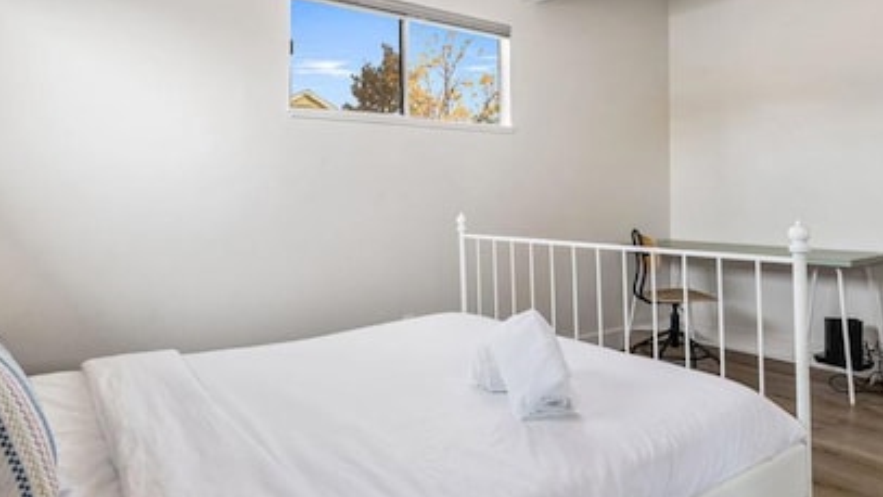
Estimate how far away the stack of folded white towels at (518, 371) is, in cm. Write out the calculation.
Edge pixels: (526, 310), (526, 420)
Physical span ≈ 24.9 cm
Span in pixels = 420 - 310 = 110 px
Focal length ≈ 600 px
Distance = focal length * physical span / span in pixels = 600 * 24.9 / 110 = 135.8 cm
